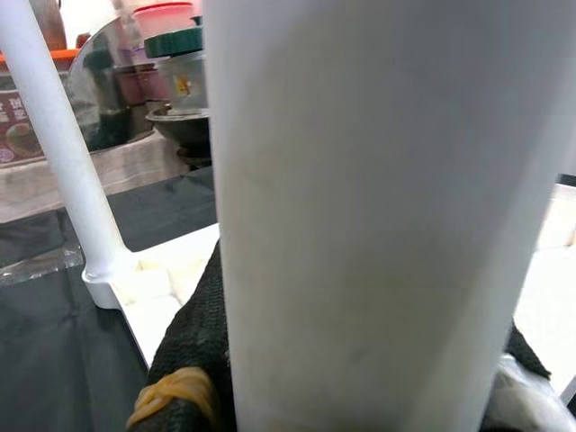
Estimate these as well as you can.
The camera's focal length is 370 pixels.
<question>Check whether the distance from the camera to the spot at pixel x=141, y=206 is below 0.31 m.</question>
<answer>nope</answer>
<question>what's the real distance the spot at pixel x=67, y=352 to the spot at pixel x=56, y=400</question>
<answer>5.0 cm</answer>
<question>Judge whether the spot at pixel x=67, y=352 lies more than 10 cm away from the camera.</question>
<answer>yep</answer>
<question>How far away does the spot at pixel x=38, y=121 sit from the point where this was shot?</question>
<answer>26.1 cm</answer>
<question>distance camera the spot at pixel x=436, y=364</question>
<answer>5.6 cm</answer>
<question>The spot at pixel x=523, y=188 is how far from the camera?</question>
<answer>4.7 cm</answer>
